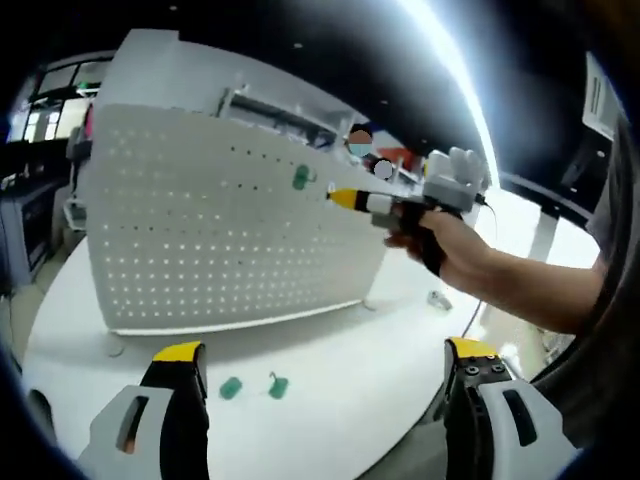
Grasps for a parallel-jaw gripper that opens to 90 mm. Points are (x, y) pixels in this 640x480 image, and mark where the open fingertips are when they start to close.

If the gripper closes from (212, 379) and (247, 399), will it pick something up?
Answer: Yes

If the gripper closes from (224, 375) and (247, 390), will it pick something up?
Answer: Yes

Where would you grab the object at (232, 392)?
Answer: [[221, 379], [242, 395]]

